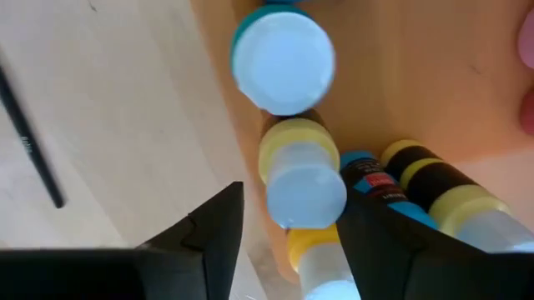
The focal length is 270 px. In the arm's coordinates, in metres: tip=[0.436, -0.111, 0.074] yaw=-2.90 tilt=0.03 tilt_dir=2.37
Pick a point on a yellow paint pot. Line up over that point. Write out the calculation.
Yellow paint pot: at (302, 180)
Spot straight below the gripper: (291, 194)
Gap right in the picture ≈ 0.001 m
Gap up in the picture ≈ 0.016 m
Picture right, in the arm's axes = (cos(yaw), sin(yaw)) = (cos(-2.90), sin(-2.90)) = (-0.971, -0.239)
Picture up, in the arm's axes = (-sin(yaw), cos(yaw)) = (0.239, -0.971)
Move = gap right * picture right + gap up * picture up = 0.001 * (-0.971, -0.239) + 0.016 * (0.239, -0.971) = (0.003, -0.016) m
New position = tip + move = (0.436, -0.111) + (0.003, -0.016) = (0.439, -0.127) m
Distance to move = sqrt(0.003^2 + (-0.016)^2) = 0.016 m
Lined up already (within 0.02 m)? 0.016 < 0.02, so yes
